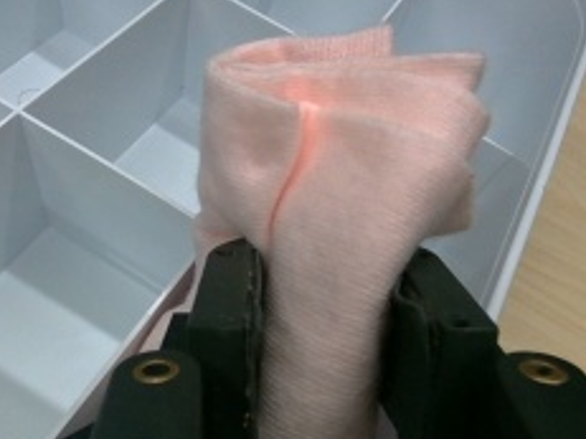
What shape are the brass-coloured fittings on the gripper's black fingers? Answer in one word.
Round

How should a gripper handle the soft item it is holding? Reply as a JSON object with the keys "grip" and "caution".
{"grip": "gentle but firm, with a jaw on each side", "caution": "avoid snagging the fabric or letting its folds come undone"}

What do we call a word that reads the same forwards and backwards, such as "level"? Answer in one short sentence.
It is called a palindrome.

Estimate the distance from the camera to the rolled pink cloth at (331, 186).
about 3.5 in

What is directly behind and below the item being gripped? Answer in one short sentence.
There is a pale tray divided into open compartments.

